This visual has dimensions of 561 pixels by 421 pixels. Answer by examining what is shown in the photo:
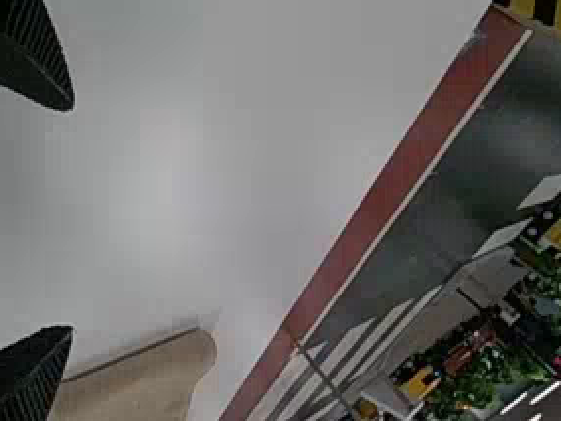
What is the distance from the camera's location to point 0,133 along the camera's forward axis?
0.687 ft

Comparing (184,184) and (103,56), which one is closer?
(103,56)

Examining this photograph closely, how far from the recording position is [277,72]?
0.310m

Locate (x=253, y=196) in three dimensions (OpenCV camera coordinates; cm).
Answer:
(-2.6, -1.3, 39.5)

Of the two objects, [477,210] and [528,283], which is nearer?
[477,210]

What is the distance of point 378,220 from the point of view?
3.002 meters

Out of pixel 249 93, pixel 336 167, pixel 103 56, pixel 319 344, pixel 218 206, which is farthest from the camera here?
pixel 319 344

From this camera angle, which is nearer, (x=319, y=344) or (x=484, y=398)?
(x=319, y=344)

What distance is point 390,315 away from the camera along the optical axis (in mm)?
5360

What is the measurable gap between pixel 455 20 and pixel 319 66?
16.8 cm

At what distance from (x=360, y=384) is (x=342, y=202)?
291.38 inches

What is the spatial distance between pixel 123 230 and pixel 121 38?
145 mm

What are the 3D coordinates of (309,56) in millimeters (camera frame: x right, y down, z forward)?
(20, -114, 320)

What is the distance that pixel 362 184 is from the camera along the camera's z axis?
0.523 metres

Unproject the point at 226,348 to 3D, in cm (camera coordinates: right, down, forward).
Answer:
(-7.8, 19.6, 59.9)

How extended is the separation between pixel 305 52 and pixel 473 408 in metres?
10.892

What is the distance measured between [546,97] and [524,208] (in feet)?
9.777

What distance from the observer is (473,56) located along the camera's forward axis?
7.599 feet

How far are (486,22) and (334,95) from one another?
7.214ft

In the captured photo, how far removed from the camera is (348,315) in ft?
13.818

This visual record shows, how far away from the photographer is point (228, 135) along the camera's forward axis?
0.320 meters

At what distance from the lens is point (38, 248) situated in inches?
10.70

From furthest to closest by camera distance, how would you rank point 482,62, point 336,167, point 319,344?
point 319,344
point 482,62
point 336,167
